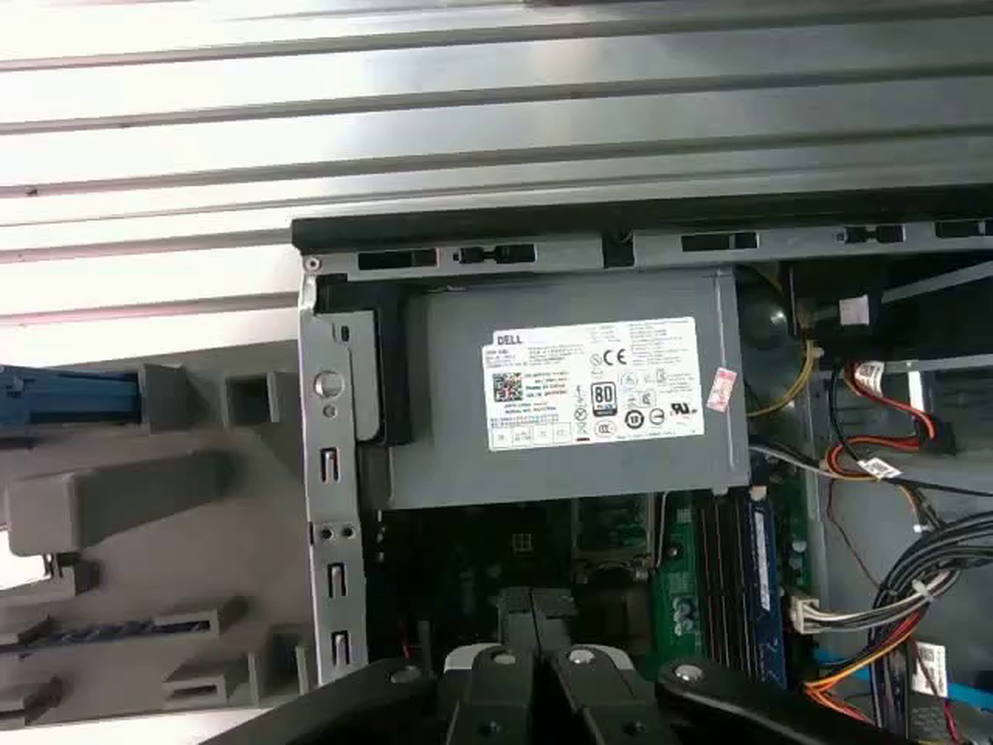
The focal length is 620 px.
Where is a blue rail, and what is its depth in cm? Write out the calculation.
Location: (62, 395)
Opposite edges: (70, 371), (70, 422)
Apparent size = 422 - 371 = 51 px
Physical size ≈ 2.4 cm
Depth = focal length × physical size / apparent size = 620 × 2.4 / 51 = 29.2 cm
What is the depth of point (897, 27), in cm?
39.6
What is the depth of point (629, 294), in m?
0.222
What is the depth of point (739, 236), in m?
0.216
